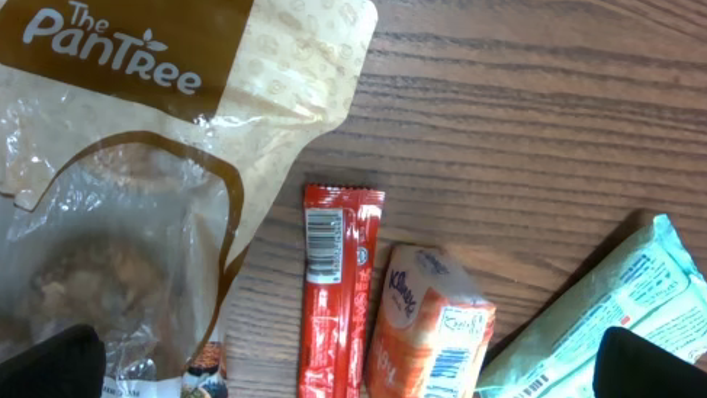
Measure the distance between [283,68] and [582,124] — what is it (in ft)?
0.479

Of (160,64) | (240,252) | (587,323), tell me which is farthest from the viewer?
(587,323)

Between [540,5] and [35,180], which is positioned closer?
[35,180]

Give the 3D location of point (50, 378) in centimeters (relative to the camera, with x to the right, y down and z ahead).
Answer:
(-4.8, 2.9, 7.4)

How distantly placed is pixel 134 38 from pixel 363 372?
0.171 m

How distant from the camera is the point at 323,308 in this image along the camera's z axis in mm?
206

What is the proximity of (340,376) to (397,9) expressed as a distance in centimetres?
16.2

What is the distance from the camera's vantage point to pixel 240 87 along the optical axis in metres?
0.156

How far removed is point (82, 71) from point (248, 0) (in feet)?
0.190

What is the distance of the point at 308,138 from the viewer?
179 mm

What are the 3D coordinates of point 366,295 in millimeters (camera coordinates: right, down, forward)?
(6, 42, 208)

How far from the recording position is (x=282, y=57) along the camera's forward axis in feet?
0.527

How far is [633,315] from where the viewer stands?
0.766 feet

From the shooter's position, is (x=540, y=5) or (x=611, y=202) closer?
(x=540, y=5)

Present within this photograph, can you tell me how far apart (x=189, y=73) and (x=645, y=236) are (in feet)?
0.717

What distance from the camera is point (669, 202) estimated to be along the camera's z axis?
249 millimetres

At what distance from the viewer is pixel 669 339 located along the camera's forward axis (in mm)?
239

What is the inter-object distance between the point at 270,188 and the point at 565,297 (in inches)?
6.31

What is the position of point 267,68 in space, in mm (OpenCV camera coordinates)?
(-29, -44, 159)

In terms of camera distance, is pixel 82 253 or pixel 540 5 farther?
pixel 540 5

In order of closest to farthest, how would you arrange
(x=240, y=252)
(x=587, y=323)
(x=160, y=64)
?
(x=160, y=64), (x=240, y=252), (x=587, y=323)

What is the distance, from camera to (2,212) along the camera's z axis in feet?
0.524

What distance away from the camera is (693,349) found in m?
0.240
